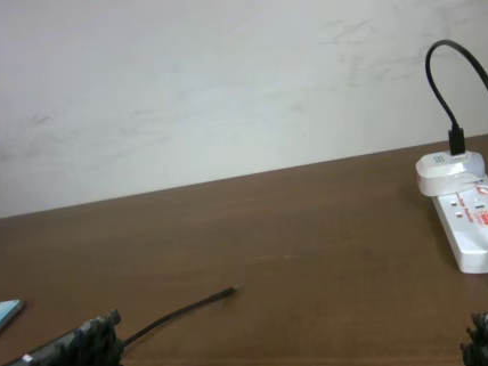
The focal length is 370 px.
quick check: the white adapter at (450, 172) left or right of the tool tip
Right

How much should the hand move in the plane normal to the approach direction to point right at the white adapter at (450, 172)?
Right: 16.2 cm; down: 6.2 cm

